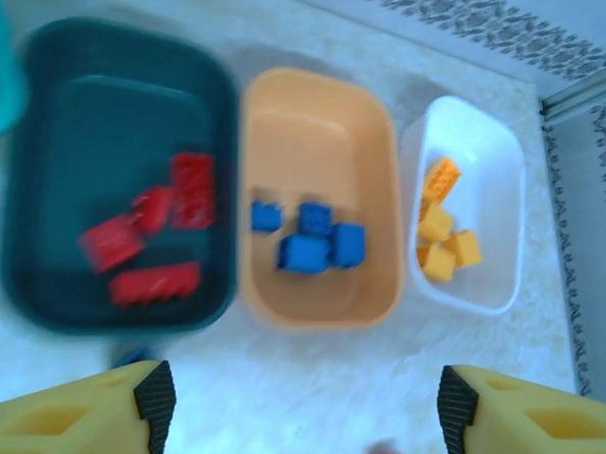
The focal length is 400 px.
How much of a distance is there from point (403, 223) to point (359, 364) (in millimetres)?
157

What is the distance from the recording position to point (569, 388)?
56.0cm

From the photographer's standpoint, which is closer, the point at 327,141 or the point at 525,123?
the point at 327,141

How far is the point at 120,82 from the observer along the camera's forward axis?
370 mm

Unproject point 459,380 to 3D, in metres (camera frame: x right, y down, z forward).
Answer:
(0.033, 0.032, 0.083)

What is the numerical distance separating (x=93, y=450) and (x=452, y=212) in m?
0.521

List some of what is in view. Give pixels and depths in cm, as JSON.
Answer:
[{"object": "orange tub", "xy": [310, 142], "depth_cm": 45.0}, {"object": "white tub", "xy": [489, 192], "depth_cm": 53.5}, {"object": "orange-yellow bricks", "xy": [436, 223], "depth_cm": 46.7}, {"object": "dark teal tub", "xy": [108, 123], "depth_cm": 36.0}]

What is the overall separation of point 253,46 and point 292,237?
8.87 inches

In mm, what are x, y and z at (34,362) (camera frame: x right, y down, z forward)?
(-208, 105, 304)

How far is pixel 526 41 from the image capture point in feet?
1.857

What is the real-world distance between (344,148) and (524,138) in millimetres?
346

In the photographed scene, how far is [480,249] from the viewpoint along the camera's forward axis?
52.0cm

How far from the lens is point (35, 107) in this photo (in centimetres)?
31.3

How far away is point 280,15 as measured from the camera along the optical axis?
0.472 meters

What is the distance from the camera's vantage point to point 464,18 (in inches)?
20.59

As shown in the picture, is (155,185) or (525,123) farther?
(525,123)

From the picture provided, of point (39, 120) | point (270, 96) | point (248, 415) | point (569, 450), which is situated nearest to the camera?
point (569, 450)

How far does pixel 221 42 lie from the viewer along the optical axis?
0.431 metres
